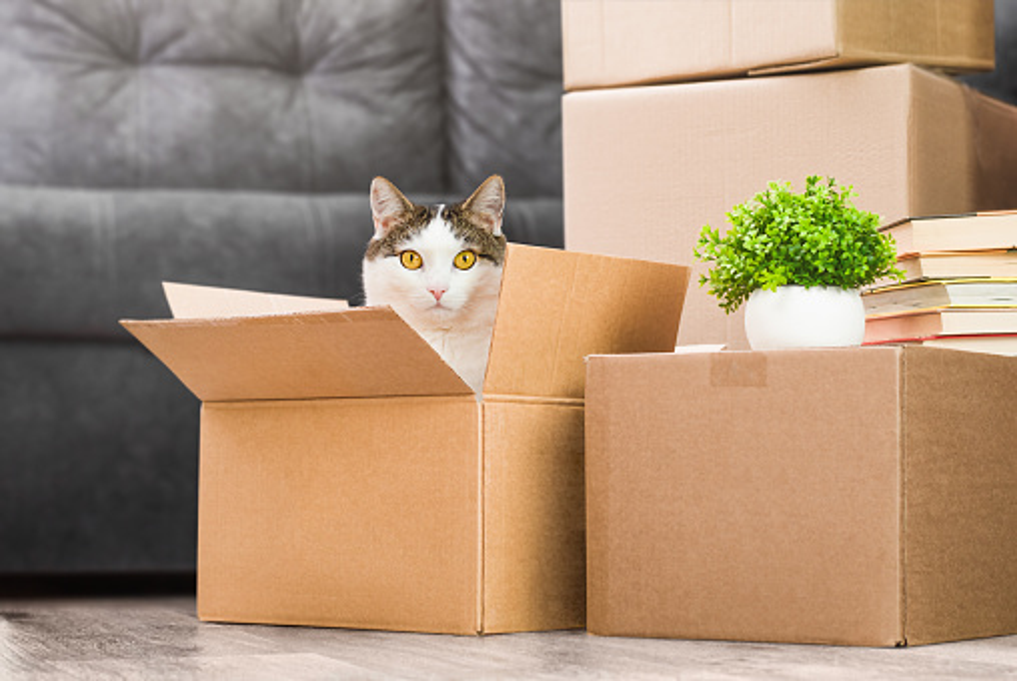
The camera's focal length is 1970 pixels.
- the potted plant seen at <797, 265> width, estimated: 0.5 feet.
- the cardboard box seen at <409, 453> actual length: 1.3 feet.
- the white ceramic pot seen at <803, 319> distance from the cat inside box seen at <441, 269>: 1.1 feet.
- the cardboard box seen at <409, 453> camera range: 5.1 feet.
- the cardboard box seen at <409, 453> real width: 0.9 feet.
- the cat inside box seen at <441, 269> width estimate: 0.4 feet.
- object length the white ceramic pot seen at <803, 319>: 0.3 feet.
